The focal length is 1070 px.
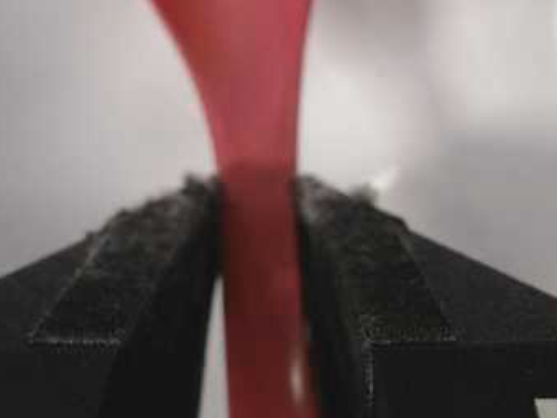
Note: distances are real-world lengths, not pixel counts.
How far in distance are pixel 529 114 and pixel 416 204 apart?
3.1 cm

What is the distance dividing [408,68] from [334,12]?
1.9cm

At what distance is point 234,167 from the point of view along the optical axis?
167mm

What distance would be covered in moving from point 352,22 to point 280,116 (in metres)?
0.058

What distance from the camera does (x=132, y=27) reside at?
22.6cm

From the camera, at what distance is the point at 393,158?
0.716ft

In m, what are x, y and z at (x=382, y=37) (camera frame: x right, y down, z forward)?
(0.021, -0.035, 0.218)

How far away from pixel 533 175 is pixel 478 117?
0.068 ft

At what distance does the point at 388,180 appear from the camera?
8.57 inches

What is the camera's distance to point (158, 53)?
227 millimetres

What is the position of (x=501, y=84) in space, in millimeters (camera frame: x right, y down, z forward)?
(42, -23, 200)

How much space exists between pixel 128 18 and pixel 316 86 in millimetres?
42

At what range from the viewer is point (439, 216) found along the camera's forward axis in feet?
0.676

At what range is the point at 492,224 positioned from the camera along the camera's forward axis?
0.194 meters

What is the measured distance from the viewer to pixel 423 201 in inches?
8.28

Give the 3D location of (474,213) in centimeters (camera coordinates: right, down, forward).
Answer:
(3.6, 0.1, 20.0)

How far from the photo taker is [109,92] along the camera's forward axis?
0.230m
